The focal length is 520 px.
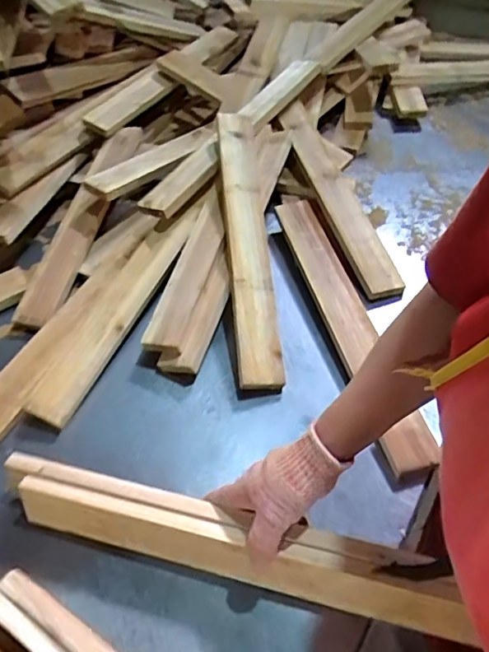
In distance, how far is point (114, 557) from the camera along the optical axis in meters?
0.584

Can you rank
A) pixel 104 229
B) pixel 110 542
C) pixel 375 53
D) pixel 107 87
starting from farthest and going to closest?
pixel 375 53 → pixel 107 87 → pixel 104 229 → pixel 110 542

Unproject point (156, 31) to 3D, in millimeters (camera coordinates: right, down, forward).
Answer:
(-191, -642, 1128)

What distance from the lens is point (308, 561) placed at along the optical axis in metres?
0.505

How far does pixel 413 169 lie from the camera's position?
1.087 metres

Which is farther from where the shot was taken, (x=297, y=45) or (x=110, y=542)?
(x=297, y=45)

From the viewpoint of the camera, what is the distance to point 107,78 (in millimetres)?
1169

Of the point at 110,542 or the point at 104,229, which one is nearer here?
the point at 110,542

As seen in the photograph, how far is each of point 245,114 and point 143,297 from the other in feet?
1.374

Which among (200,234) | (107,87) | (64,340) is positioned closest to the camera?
(64,340)

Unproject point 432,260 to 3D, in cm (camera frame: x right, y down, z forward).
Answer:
(16.0, -5.6, 44.1)

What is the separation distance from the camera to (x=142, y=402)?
729 mm

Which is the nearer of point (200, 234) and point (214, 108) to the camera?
point (200, 234)

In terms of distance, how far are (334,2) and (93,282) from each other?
0.964 metres

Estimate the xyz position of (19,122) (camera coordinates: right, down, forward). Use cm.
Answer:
(-43.0, -38.9, 98.9)

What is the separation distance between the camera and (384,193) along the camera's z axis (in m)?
1.025

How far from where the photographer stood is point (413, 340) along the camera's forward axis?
0.480 metres

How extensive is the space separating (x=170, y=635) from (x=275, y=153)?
771 mm

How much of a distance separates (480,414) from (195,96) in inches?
41.82

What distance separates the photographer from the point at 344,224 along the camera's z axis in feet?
2.952

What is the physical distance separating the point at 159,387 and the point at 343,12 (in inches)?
43.25

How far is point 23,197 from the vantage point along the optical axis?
0.973 metres

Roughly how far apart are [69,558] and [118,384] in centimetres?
24.0
